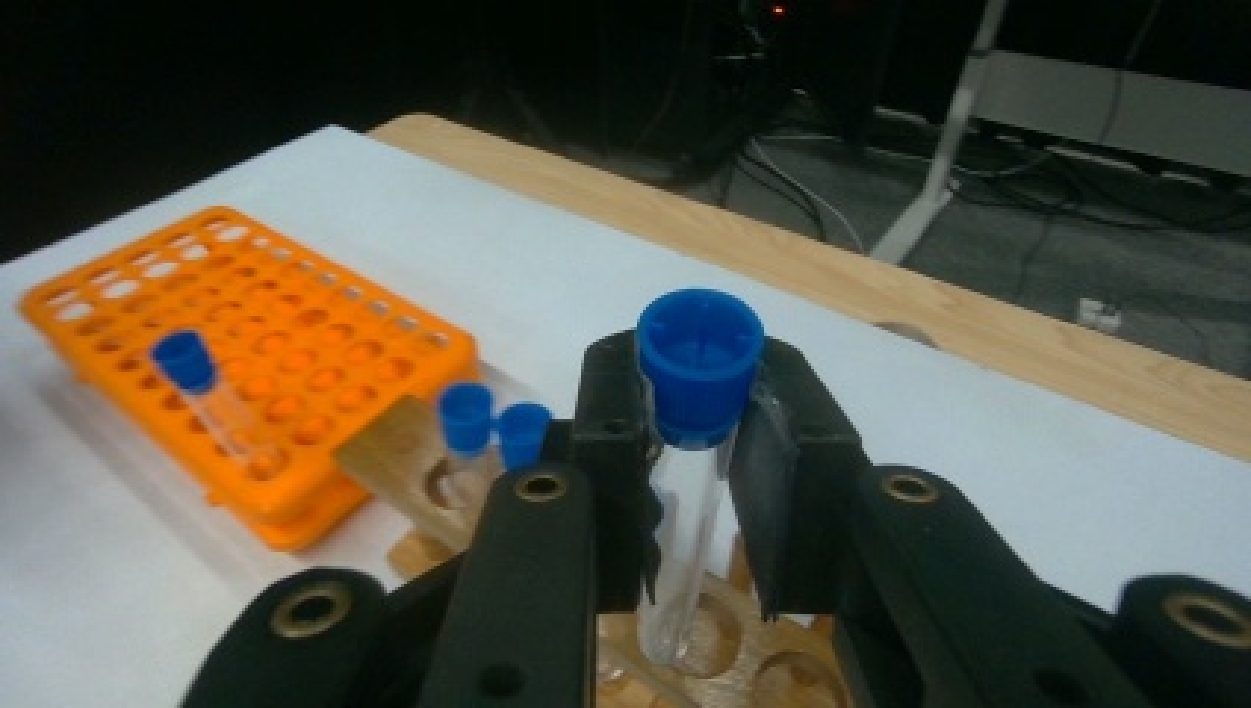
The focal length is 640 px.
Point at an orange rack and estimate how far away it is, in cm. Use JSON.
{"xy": [323, 346], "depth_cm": 31.5}
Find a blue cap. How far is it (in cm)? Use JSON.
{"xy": [700, 331], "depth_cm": 7.8}
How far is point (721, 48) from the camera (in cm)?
171.7
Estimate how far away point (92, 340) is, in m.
0.322
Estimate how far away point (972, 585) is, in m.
0.052
